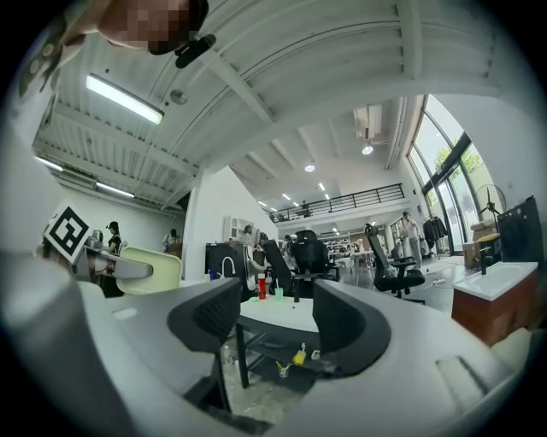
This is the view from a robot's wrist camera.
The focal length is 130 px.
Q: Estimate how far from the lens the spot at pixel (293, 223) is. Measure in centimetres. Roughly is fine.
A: 689 centimetres
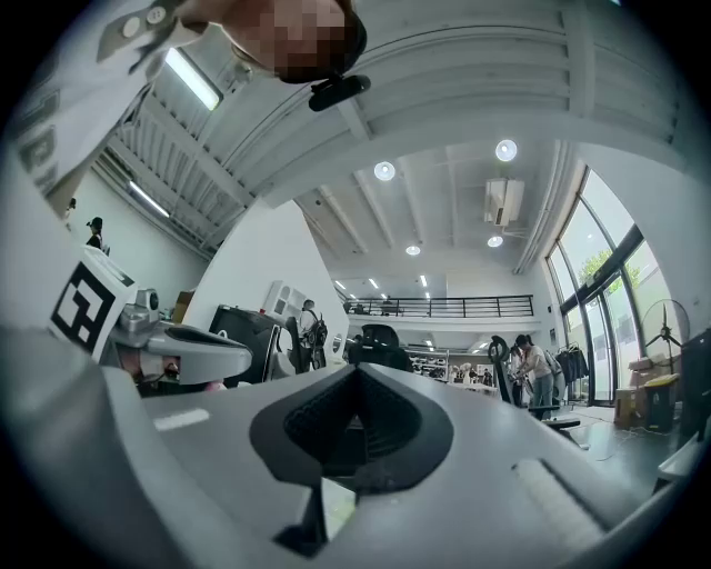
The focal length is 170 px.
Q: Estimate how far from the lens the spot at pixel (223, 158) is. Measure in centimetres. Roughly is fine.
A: 148 centimetres
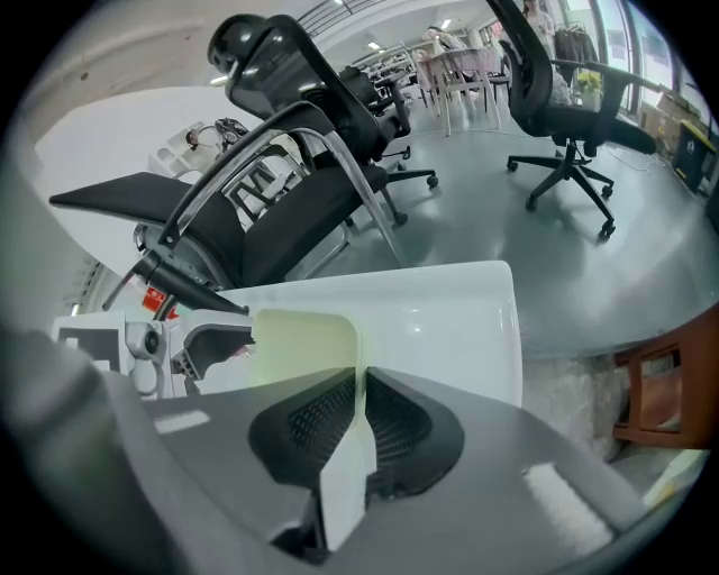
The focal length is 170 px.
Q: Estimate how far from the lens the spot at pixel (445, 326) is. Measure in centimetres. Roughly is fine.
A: 11 centimetres
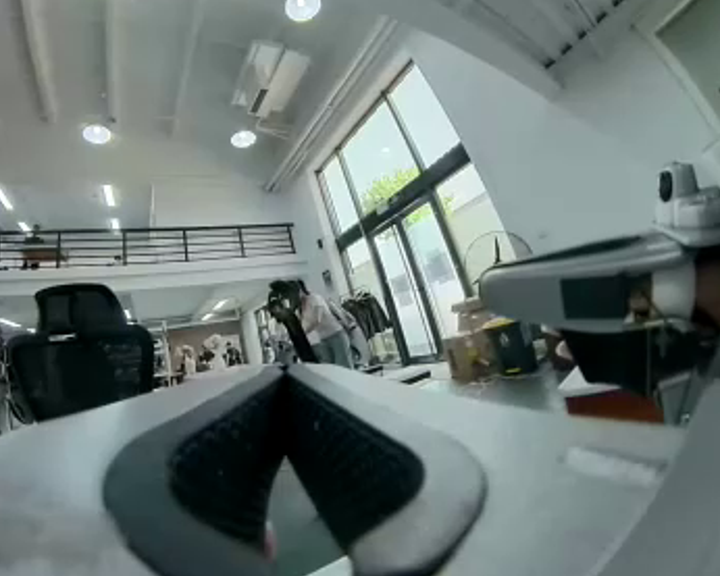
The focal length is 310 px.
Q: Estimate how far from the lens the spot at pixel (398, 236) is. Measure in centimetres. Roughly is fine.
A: 503 centimetres
